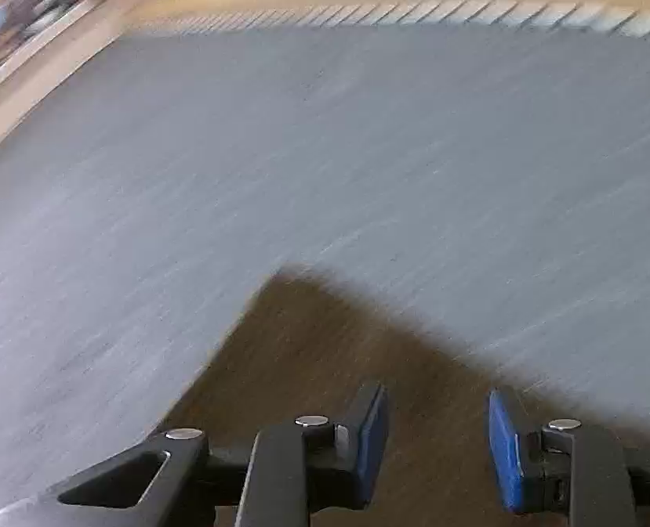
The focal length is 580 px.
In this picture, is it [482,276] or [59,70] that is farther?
[59,70]

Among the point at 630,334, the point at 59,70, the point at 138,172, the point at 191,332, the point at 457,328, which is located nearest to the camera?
the point at 630,334

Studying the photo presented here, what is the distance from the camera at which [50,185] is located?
809 millimetres

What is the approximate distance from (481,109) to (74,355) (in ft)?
1.269

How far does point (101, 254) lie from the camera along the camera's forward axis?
0.563 m

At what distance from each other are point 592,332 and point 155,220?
42.0cm

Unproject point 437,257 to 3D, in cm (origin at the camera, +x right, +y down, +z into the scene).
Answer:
(6.6, -0.4, 34.5)

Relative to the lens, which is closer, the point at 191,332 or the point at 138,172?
the point at 191,332

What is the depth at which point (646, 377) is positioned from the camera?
0.229 m

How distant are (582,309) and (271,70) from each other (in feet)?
1.720

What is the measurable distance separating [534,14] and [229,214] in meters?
0.335

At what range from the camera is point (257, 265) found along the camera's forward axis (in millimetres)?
422

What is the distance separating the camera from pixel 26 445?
416 millimetres

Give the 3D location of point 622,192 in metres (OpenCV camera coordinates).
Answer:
(0.171, -0.042, 0.309)

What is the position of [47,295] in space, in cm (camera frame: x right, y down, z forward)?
(-29.3, 3.2, 56.8)

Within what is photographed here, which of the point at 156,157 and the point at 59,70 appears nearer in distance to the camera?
the point at 156,157

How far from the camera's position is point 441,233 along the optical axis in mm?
356

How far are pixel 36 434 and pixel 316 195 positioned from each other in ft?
0.972

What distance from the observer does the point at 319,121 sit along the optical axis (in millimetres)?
533

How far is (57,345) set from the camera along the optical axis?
1.608 ft

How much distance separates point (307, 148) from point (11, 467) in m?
0.370

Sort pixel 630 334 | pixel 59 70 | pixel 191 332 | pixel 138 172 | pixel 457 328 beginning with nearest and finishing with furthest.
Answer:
pixel 630 334 → pixel 457 328 → pixel 191 332 → pixel 138 172 → pixel 59 70

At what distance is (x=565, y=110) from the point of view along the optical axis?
382 mm
